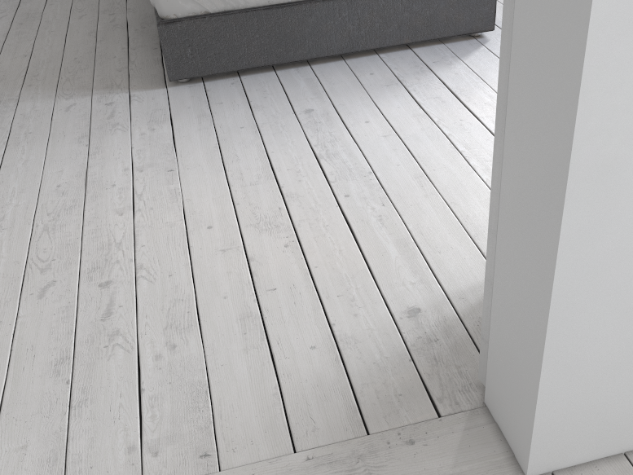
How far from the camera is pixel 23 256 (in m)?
2.40

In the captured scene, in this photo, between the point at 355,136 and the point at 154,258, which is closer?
the point at 154,258

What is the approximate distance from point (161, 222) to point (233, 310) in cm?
57

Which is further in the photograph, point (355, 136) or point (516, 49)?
point (355, 136)

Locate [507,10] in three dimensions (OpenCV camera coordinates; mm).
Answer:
(326, -386, 1224)

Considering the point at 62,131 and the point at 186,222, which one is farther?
the point at 62,131

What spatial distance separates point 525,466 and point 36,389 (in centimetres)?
123

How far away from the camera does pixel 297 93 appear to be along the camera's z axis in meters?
3.29

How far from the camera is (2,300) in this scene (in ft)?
7.26

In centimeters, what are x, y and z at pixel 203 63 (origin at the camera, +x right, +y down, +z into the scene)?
(-53, -81, 341)

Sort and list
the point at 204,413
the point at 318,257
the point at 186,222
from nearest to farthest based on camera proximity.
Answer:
1. the point at 204,413
2. the point at 318,257
3. the point at 186,222

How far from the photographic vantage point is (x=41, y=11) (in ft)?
15.2

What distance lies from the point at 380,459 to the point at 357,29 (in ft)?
7.86

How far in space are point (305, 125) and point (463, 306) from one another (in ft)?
4.21

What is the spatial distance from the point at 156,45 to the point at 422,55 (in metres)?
1.46

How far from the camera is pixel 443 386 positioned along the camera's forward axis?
1.78m

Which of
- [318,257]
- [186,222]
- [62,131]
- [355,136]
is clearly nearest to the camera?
[318,257]

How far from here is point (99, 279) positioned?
2258mm

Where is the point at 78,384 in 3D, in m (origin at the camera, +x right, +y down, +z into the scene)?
(-0.62, 0.38, 1.89)

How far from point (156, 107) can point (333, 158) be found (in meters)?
0.98

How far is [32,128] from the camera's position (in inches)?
126

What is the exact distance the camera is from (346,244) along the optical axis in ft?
7.56

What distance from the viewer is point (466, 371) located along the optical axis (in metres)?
1.81
